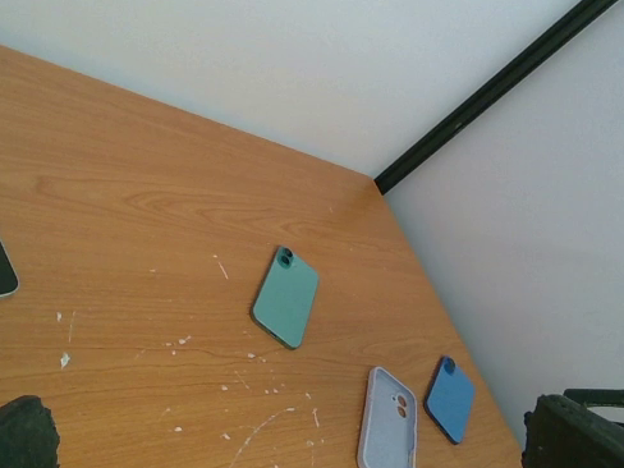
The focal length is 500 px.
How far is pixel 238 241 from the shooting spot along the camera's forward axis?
0.62 meters

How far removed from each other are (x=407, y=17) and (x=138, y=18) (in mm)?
383

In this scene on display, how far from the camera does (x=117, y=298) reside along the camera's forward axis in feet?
1.46

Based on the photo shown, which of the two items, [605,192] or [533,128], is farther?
[533,128]

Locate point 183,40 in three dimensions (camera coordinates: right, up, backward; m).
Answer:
(-0.164, 0.247, -0.632)

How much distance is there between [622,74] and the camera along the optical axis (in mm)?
823

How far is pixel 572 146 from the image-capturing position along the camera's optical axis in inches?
33.69

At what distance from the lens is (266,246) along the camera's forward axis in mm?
655

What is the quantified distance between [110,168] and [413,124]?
2.016ft

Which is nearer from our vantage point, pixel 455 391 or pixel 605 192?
pixel 455 391

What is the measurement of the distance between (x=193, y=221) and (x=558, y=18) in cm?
72.1

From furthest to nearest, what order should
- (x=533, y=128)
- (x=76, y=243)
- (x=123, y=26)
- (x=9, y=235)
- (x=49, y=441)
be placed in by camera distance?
(x=533, y=128) > (x=123, y=26) > (x=76, y=243) > (x=9, y=235) > (x=49, y=441)

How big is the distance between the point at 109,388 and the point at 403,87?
688mm

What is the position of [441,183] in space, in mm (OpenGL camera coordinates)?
(255, 99, -1007)

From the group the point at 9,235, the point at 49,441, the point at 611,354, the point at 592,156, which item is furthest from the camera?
the point at 592,156

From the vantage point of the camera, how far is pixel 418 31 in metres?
0.78

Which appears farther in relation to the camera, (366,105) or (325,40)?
(366,105)

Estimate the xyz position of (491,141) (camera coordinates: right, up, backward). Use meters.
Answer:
(0.333, 0.172, -0.952)

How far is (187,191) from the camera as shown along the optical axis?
1.999 feet

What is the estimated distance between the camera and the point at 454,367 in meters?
0.79

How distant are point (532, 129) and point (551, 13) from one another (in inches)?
7.49

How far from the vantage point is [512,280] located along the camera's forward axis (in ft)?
2.90

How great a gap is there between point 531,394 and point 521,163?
1.300ft
